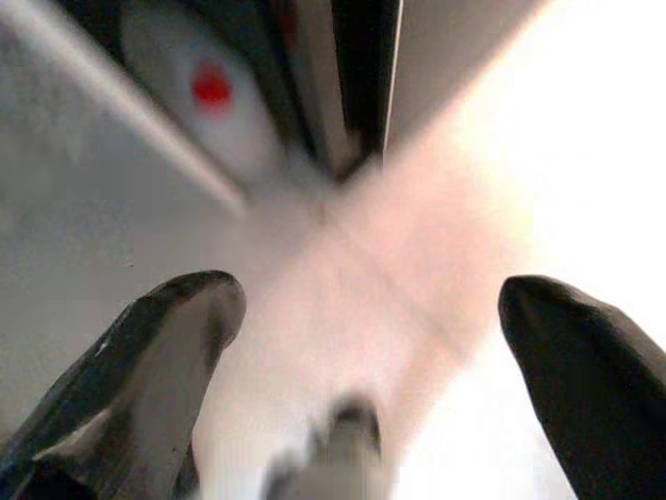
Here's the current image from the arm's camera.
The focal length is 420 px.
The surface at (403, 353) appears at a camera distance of 591 millimetres.
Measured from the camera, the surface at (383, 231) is 620 millimetres away.
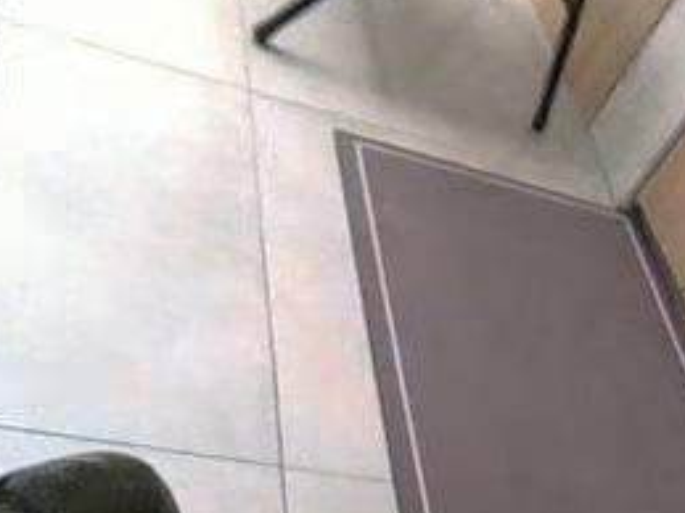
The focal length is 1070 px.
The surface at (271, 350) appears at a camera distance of 1062 millimetres.
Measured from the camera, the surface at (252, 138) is 1259 millimetres away.
